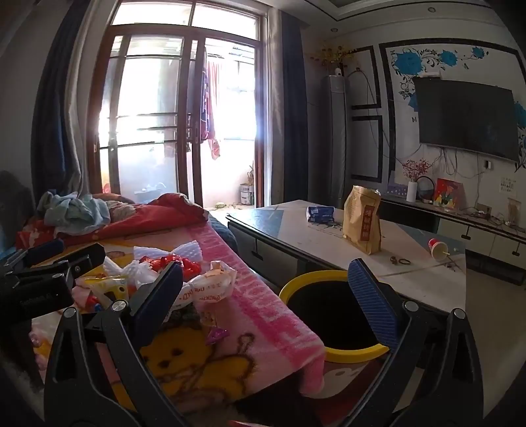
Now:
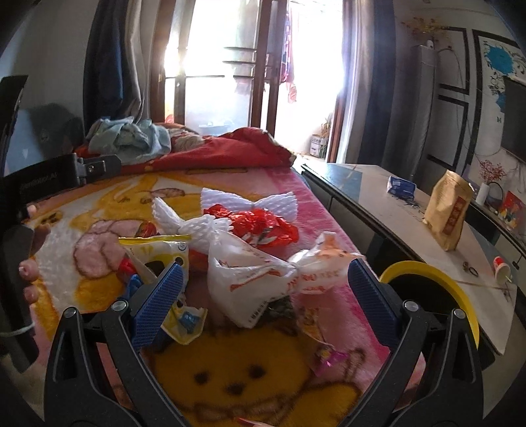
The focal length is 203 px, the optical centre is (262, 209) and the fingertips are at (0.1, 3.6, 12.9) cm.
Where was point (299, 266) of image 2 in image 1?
[192, 283]
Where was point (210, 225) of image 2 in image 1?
[137, 266]
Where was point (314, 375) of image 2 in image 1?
[215, 351]
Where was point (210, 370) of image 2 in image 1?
[148, 355]
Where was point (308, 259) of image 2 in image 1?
[199, 279]
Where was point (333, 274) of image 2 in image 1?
[216, 286]
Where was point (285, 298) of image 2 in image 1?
[189, 306]
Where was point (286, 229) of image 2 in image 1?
[189, 265]
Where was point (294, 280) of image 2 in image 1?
[189, 292]
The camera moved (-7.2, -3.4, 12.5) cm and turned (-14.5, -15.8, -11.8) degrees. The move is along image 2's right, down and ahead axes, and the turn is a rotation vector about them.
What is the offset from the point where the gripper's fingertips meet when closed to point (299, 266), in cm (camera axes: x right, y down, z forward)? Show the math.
Match in image 1: (192, 283)
Lens distortion: too large to triangulate
Estimated depth ≈ 18.9 cm
Right of the camera ≈ 3.6 cm
Down from the camera ≈ 5.6 cm
From the fingertips = (right, down, depth) − fingertips = (3.6, 5.6, 18.9) − (0.1, 3.6, 12.9) = (3.5, 2.0, 6.0) cm
Would closing now pinch that exact spot? no
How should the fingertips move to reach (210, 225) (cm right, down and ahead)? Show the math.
Match in image 1: (137, 266)
Lens distortion: too large to triangulate
Estimated depth ≈ 19.7 cm
Right of the camera ≈ -5.2 cm
Down from the camera ≈ 1.6 cm
From the fingertips = (right, down, depth) − fingertips = (-5.2, 1.6, 19.7) − (0.1, 3.6, 12.9) = (-5.3, -2.0, 6.8) cm
Would closing now pinch that exact spot? no
